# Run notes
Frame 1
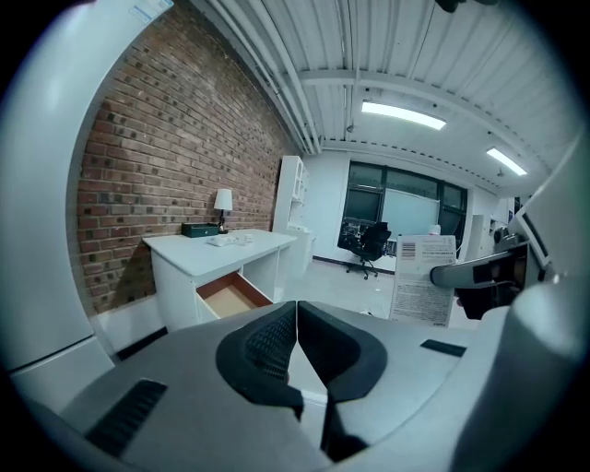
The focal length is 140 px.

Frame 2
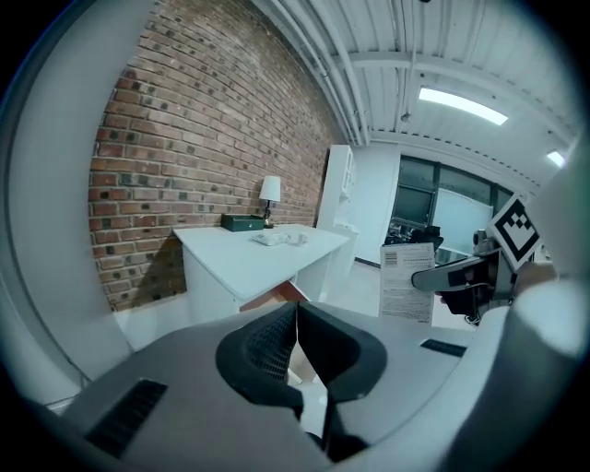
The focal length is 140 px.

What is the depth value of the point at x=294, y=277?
0.66 m
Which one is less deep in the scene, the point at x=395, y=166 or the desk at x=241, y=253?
the desk at x=241, y=253
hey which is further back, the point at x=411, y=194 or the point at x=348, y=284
the point at x=411, y=194
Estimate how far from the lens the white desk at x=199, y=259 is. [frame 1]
0.57 m
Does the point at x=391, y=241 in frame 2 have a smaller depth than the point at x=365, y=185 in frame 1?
yep
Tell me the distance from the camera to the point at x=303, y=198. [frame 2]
1.78 m
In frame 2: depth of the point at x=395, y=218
3.01 m
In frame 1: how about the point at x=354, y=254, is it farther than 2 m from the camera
yep
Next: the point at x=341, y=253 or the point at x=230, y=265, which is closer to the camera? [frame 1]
the point at x=230, y=265
